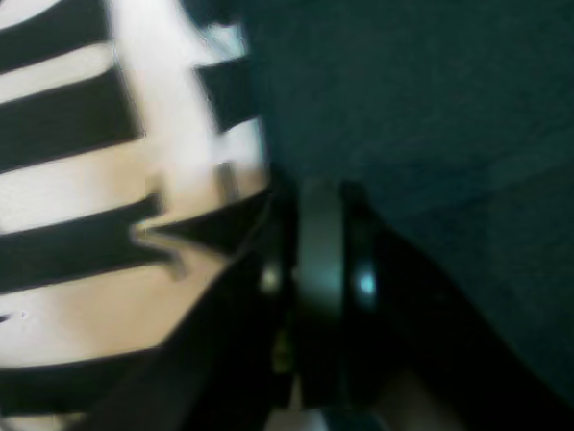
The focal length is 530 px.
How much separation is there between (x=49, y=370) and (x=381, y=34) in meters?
0.157

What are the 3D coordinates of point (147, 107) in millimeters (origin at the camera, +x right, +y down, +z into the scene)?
(-41, -31, 164)

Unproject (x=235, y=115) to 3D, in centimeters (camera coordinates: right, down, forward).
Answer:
(-1.5, -2.9, 16.1)

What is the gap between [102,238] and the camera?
0.177 meters

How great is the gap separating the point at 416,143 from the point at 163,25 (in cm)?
7.9

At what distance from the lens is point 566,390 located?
163mm

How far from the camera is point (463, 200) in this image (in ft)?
0.508

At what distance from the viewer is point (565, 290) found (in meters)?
0.154

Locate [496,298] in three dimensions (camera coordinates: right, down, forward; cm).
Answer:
(6.7, 2.6, 16.1)

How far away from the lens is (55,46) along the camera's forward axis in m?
0.166

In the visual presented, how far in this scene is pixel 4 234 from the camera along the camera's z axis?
18.5cm

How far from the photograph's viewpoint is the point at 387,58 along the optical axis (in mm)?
150

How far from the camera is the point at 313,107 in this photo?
6.26 inches

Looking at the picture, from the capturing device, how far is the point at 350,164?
0.161 metres

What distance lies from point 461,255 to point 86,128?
122 millimetres

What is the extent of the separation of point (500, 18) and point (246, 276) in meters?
0.103

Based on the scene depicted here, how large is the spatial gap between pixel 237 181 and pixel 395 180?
4.8cm

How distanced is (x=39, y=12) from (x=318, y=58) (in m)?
0.082
